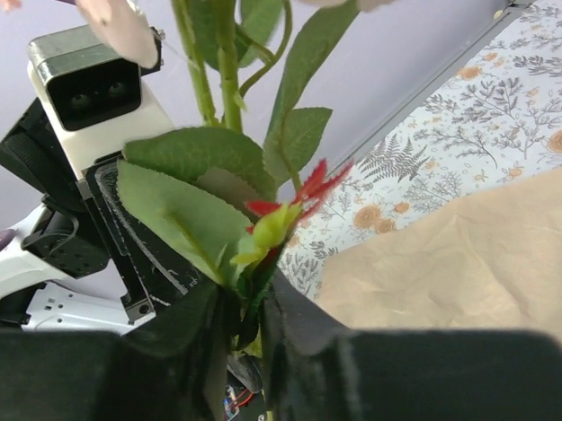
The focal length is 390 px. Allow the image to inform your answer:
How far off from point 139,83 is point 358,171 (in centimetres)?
55.3

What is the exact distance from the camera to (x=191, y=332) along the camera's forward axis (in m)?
0.076

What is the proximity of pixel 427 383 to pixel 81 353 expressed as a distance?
0.095 ft

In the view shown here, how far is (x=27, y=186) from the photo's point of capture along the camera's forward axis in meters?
0.636

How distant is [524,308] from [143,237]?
40.0 cm

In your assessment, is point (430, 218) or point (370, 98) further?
point (370, 98)

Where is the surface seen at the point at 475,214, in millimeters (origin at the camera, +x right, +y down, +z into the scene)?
(244, 5, 513)

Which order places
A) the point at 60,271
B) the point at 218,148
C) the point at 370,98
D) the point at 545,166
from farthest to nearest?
the point at 370,98, the point at 545,166, the point at 60,271, the point at 218,148

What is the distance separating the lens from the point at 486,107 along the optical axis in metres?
0.611

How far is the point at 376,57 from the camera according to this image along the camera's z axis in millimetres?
741

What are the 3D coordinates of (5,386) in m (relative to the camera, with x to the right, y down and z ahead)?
(-0.022, 0.014, 0.029)

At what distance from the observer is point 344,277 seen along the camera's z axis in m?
0.566

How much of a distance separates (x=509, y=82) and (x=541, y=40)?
8.2cm

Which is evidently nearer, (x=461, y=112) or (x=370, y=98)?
(x=461, y=112)

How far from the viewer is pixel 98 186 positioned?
18.1 cm

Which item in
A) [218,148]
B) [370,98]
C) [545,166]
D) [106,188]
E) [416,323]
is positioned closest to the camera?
[218,148]

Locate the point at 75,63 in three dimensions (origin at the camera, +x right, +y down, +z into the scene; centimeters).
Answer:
(-8.7, -6.2, 15.7)

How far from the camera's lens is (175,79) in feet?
2.081

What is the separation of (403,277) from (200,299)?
45.5cm

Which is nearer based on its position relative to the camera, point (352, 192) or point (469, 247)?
point (469, 247)

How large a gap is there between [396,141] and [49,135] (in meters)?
0.569

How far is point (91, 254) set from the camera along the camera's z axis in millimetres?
296

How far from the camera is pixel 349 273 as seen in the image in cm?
56.7
